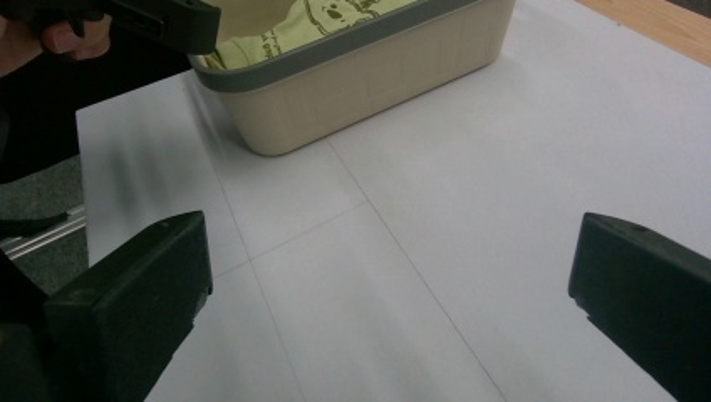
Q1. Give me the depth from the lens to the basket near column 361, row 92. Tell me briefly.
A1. Maybe 274 millimetres.

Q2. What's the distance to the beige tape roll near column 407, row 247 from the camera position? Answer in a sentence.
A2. I don't see any beige tape roll in this image.

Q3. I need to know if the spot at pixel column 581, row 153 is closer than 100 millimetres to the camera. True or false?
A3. false

